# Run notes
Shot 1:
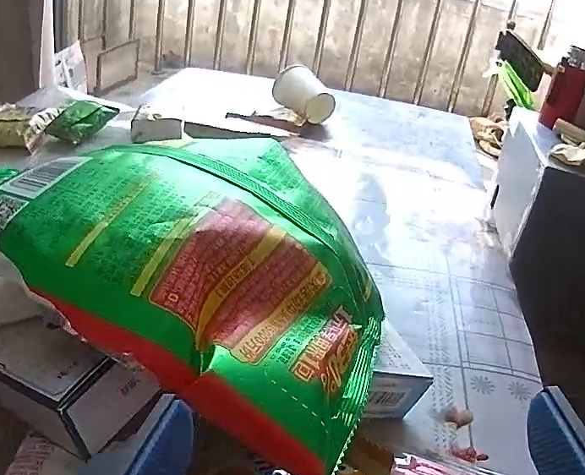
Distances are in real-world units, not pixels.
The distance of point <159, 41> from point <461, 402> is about 226.2 centimetres.
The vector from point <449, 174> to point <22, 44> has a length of 107.0 centimetres.
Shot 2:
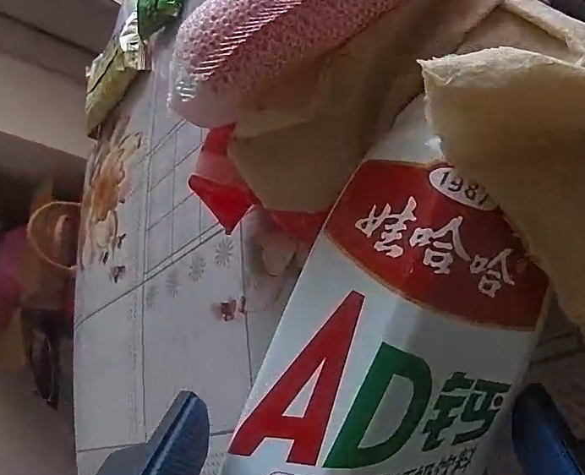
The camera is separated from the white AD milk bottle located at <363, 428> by 8.5 centimetres.
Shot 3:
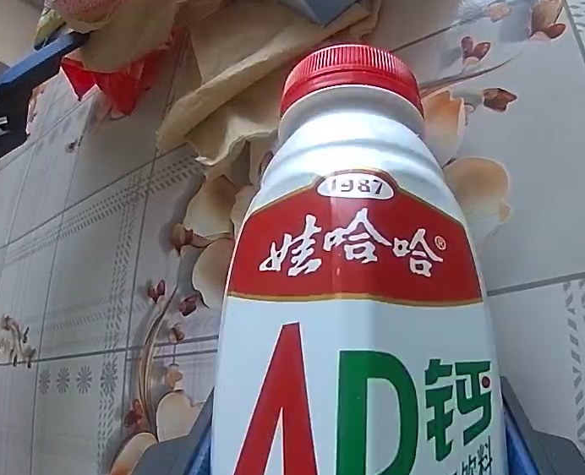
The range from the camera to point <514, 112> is 13.5 centimetres.
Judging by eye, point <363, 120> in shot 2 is 12.6 centimetres from the camera.
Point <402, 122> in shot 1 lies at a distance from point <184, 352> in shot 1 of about 68.7 centimetres.
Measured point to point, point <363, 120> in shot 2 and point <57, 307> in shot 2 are 110.4 centimetres apart.
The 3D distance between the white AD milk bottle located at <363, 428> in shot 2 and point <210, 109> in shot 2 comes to 7.6 centimetres.
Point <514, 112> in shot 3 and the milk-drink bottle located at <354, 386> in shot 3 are 9.7 centimetres apart.
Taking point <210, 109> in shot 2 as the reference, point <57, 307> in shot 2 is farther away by 95.3 centimetres.
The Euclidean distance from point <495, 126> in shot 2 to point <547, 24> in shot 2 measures 4.1 centimetres.
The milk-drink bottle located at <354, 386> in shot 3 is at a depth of 8.0 centimetres.
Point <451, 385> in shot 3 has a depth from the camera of 8.3 centimetres.
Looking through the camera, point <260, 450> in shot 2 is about 9.5 centimetres away.
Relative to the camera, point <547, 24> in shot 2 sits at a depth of 9.6 centimetres.
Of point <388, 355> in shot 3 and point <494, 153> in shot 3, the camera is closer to point <388, 355> in shot 3.
